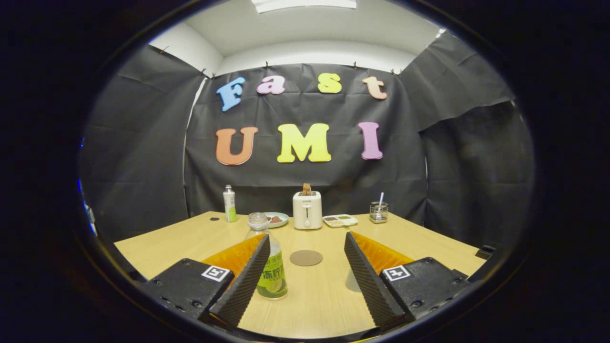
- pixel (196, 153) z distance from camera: 0.857 m.
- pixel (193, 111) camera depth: 0.883 m.
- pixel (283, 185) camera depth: 0.902 m.
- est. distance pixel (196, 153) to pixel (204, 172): 0.178 m.
